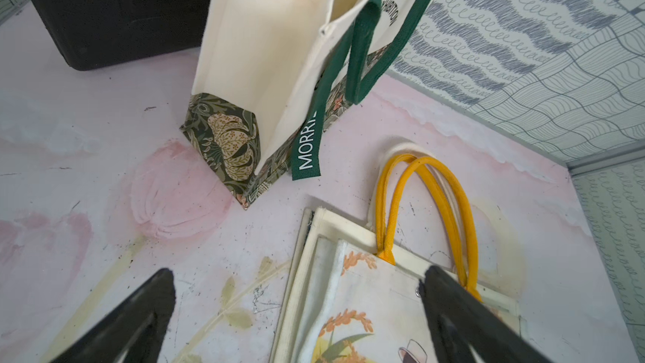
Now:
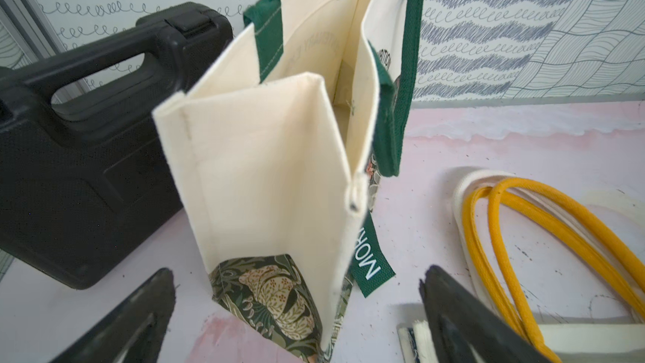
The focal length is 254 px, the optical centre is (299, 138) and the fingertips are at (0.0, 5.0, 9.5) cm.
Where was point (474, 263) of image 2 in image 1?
[376, 195]
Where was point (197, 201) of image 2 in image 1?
[217, 21]
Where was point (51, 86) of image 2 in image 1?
out of view
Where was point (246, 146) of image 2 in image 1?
out of view
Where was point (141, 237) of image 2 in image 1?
[135, 55]
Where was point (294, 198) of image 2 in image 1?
[278, 62]
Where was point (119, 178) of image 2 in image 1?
out of view
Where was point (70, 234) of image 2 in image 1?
[83, 13]
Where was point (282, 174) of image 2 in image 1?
[279, 35]
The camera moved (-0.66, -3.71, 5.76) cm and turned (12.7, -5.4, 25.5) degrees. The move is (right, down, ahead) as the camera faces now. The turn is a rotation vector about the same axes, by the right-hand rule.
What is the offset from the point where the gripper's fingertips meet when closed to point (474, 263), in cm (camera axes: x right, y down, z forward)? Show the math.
In image 1: (376, 195)
Lens distortion: small
Without the rotation = (376, 195) rotated by (-12.7, 5.4, -25.5) degrees = (440, 210)
Disparity in y = 210 - 263 = -53 px
Pixels from centre = 210 - 138 = 72 px
Depth = (focal length × move down - pixels from centre × move ahead) / disparity = (254 × (-3.71) - 72 × 5.76) / (-53) = (-942.34 - 414.72) / (-53) = -1357.06 / (-53) = 25.6 cm
Right of the camera ≈ 17.7 cm
Down from the camera ≈ 11.9 cm
Offset = (right, down, depth) - fingertips = (17.7, 11.9, 25.6) - (0.0, 5.0, 9.5) = (17.7, 6.9, 16.1) cm
Would the fingertips close on that exact spot? no
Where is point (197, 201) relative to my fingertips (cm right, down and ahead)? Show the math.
In image 1: (217, 21)
Lens distortion: small, but non-square pixels can throw off triangulation
Depth by eye ≈ 12.0 cm
Right of the camera ≈ -4.8 cm
Down from the camera ≈ 2.8 cm
Offset = (right, down, depth) - fingertips = (-4.8, 2.8, 12.0) - (0.0, 5.0, 9.5) = (-4.8, -2.2, 2.5) cm
Would the fingertips close on that exact spot? no
